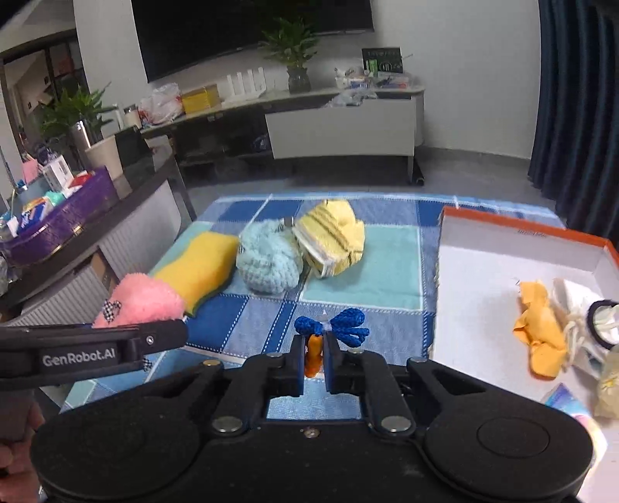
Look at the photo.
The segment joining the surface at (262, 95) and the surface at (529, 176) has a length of 139 centimeters.
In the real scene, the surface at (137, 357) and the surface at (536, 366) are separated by 24 centimeters, point to point.
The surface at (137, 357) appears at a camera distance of 10 centimeters.
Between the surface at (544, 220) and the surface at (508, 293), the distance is 19 centimeters.
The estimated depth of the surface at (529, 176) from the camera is 111 centimeters.
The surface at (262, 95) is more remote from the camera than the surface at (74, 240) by 83 centimeters.
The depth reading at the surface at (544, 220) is 30 centimeters.
